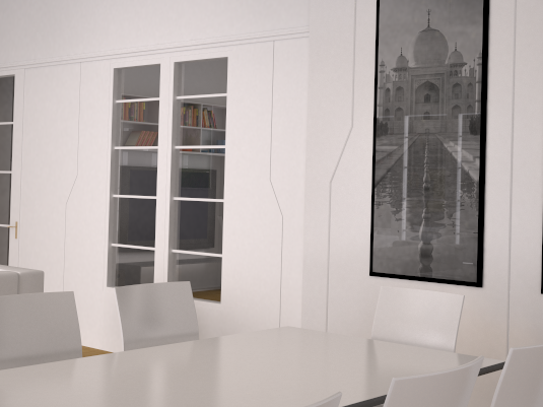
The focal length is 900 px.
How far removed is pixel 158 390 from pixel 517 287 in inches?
100

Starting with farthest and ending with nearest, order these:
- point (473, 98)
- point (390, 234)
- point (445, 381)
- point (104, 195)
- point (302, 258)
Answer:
point (104, 195), point (302, 258), point (390, 234), point (473, 98), point (445, 381)

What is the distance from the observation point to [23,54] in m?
8.51

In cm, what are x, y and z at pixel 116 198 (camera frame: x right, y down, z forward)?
(-131, -4, 763)

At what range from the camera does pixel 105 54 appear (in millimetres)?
7613

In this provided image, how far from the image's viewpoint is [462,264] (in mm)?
5150

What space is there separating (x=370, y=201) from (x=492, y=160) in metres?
0.88

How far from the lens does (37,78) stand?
27.4 ft

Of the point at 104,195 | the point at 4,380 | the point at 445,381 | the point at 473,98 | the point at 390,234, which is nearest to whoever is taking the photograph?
the point at 445,381

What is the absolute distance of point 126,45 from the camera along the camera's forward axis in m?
7.48

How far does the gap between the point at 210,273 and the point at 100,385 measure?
12.2 ft

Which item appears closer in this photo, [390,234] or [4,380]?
[4,380]

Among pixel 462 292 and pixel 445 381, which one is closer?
pixel 445 381

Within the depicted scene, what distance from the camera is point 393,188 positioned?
17.9 ft

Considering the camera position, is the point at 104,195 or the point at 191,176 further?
the point at 104,195

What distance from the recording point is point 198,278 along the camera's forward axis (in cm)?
695

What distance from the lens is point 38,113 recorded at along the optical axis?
8336 mm

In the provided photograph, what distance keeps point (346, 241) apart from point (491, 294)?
106 cm

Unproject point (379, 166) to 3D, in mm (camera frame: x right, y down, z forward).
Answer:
(666, -226, 5542)

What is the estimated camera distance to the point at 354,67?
5699 millimetres

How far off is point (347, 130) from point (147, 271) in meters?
2.43

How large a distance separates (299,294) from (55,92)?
332 cm

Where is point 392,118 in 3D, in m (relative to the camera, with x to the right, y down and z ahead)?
(0.74, -0.52, 5.48)
